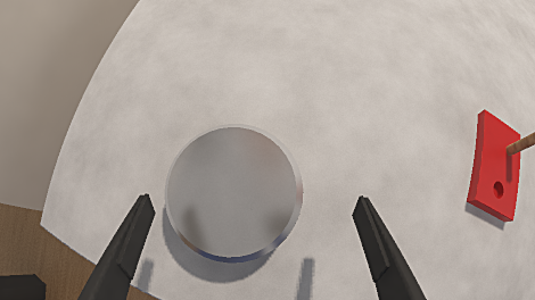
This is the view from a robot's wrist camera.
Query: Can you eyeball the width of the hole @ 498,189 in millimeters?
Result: 15 millimeters.
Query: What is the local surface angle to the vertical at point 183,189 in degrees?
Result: 90 degrees.
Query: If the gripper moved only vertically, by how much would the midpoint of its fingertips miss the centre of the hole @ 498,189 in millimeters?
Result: 200 millimeters.
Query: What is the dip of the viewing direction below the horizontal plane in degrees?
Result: 73 degrees.
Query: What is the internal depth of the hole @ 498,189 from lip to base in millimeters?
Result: 7 millimeters.
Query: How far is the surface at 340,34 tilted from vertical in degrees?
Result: 90 degrees.
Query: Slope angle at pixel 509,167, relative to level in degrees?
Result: 0 degrees.
